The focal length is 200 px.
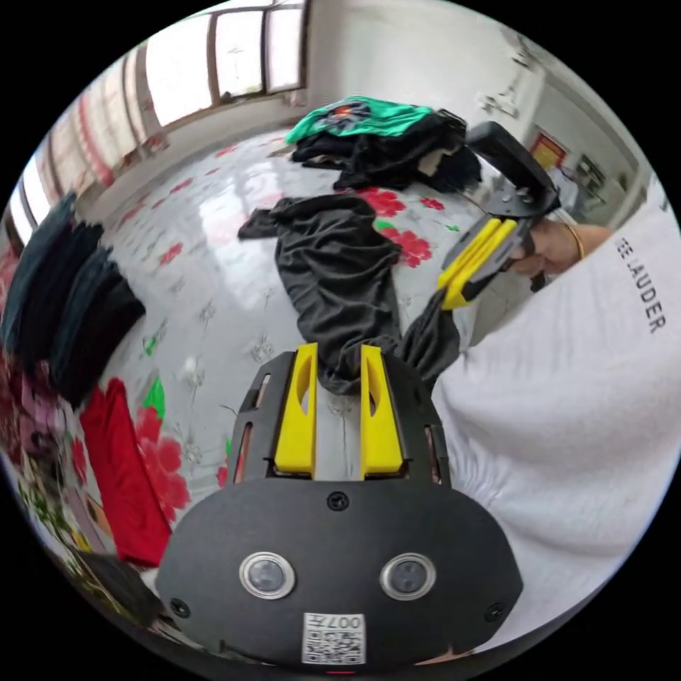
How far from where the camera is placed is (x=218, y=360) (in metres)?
0.28

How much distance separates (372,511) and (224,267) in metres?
0.46

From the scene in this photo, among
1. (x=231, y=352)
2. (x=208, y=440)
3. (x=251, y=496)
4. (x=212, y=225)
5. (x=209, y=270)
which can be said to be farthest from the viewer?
(x=212, y=225)

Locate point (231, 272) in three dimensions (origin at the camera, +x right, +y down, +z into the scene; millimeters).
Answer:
(-224, -148, 354)

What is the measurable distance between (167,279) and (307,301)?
15.00 inches

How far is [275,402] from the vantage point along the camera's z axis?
0.08 meters

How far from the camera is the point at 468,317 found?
0.32 m

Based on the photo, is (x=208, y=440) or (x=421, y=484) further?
(x=208, y=440)

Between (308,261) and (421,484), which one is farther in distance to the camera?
(308,261)

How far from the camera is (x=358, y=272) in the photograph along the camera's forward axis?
329 millimetres

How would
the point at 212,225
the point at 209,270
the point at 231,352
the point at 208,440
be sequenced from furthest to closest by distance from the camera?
the point at 212,225, the point at 209,270, the point at 231,352, the point at 208,440

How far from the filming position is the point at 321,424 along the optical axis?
242 mm

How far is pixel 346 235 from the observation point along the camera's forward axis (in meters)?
0.33

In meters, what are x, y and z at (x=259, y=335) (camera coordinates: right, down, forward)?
(-0.131, -0.017, 0.300)

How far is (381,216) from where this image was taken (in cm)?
43.1

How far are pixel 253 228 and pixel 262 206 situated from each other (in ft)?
0.38

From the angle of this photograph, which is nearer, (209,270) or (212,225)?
(209,270)

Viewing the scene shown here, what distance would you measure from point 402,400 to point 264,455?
0.06m

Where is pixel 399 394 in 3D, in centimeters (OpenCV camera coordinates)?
(2.6, 2.2, 8.7)

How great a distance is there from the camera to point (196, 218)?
46.0cm

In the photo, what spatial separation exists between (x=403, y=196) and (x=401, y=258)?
301mm

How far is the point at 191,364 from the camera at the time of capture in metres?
0.28

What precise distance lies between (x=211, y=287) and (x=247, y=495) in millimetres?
408
